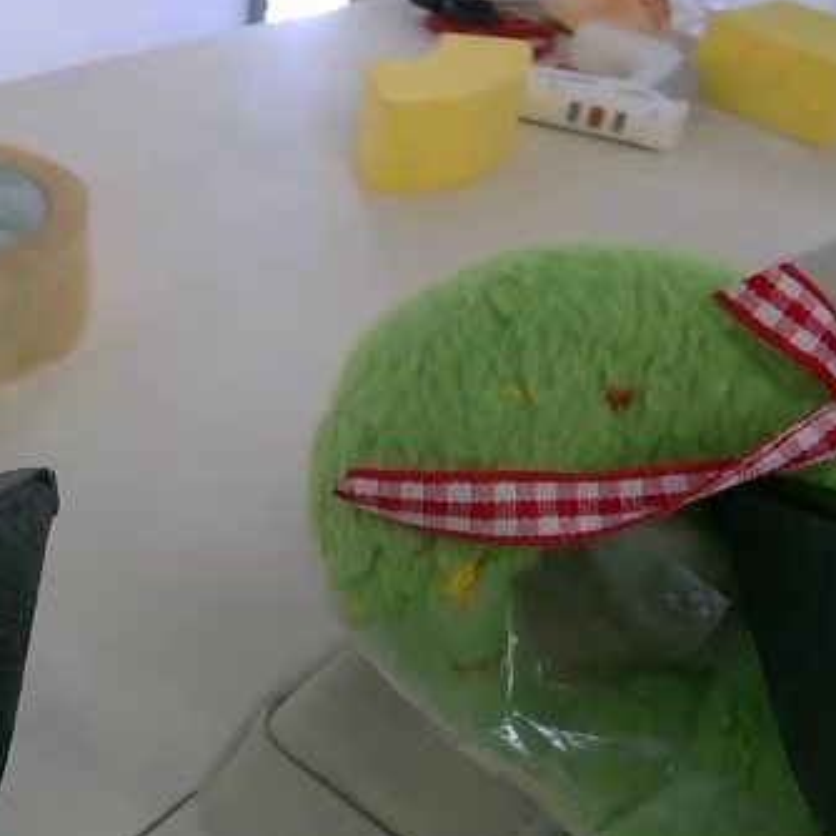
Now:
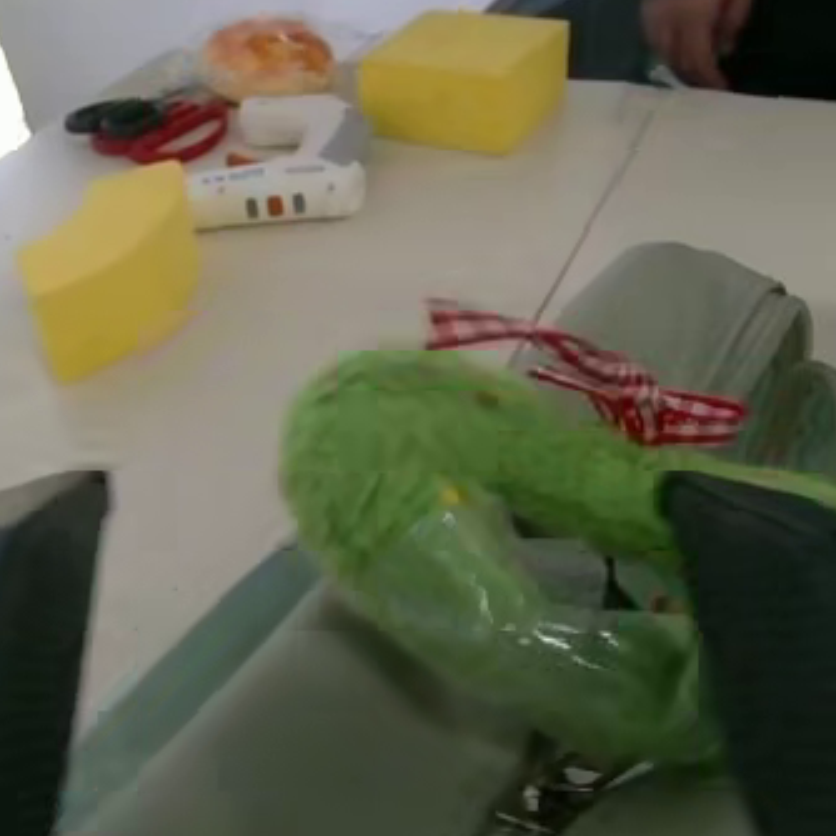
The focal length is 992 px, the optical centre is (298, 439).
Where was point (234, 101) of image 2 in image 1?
[565, 26]
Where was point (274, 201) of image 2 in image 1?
[596, 112]
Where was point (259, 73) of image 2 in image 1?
[601, 6]
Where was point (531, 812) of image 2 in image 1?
moved
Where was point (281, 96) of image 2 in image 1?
[620, 29]
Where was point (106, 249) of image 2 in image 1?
[454, 87]
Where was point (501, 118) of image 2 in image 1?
[829, 114]
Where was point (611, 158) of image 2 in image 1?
out of view
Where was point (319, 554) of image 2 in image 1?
moved
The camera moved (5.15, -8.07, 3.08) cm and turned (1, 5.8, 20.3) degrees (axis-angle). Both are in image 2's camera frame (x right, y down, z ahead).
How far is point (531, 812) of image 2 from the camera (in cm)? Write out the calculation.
Same point in image 1: it moved, so can't triangulate
Depth: about 11.5 cm
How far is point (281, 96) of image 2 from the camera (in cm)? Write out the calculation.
Same point in image 1: (620, 29)
Lens distortion: small
With the camera's turn undone = (620, 29) rotated by (-1, -5.8, -20.3) degrees = (359, -10)
Disparity in y = -10 - 96 = -106 px
Pixels from centre = -10 - 439 = -449 px
Depth = (focal length * move down - pixels from centre * move ahead) / disparity = (992 * (-8.07) - (-449) * 3.08) / (-106) = (-8005.44 - (-1382.92)) / (-106) = -6622.52 / (-106) = 62.5 cm
